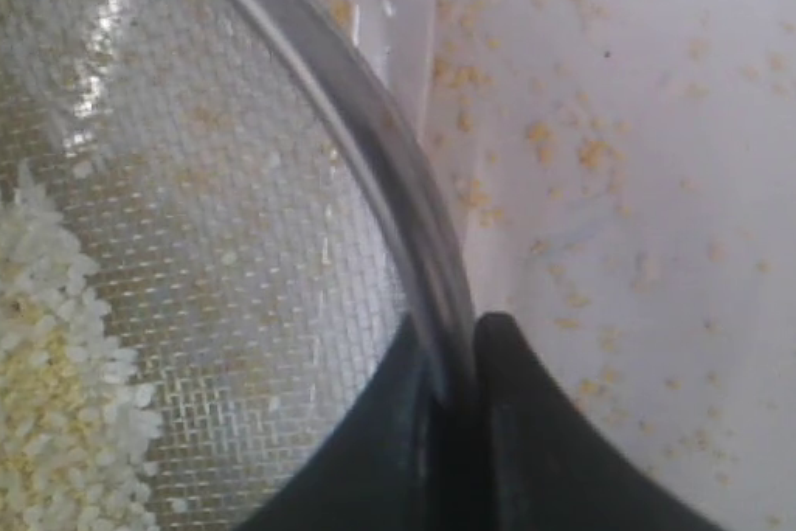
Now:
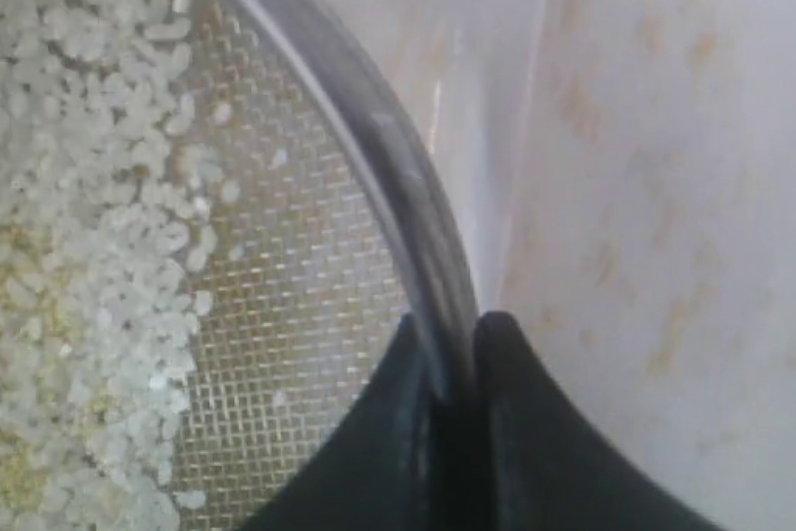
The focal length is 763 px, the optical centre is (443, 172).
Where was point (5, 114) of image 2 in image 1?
out of view
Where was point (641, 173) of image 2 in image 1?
[543, 260]
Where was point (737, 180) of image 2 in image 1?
[637, 270]
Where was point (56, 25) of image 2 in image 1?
out of view
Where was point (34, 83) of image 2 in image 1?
out of view
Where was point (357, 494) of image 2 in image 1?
on the gripper
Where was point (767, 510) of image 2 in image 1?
out of view
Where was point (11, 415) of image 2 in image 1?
out of view
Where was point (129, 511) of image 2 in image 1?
out of view
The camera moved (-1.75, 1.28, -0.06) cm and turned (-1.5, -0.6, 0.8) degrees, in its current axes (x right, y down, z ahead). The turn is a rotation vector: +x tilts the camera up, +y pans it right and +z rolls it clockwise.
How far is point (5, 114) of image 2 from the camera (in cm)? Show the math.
Match in image 1: out of view, so can't triangulate
Depth ~ 14.3 cm
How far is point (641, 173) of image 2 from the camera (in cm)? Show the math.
Match in image 1: (543, 260)
Lens distortion: small
Corrected for the turn = (543, 260) rotated by (1.5, 0.6, -0.8) degrees = (552, 238)
Parallax in x = 552 - 641 = -89 px
Pixels from centre = 552 - 443 = 109 px
Depth = (focal length * move right - pixels from centre * move ahead) / parallax = (763 * (-1.75) - 109 * (-0.06)) / (-89) = (-1335.25 - (-6.54)) / (-89) = -1328.71 / (-89) = 14.9 cm
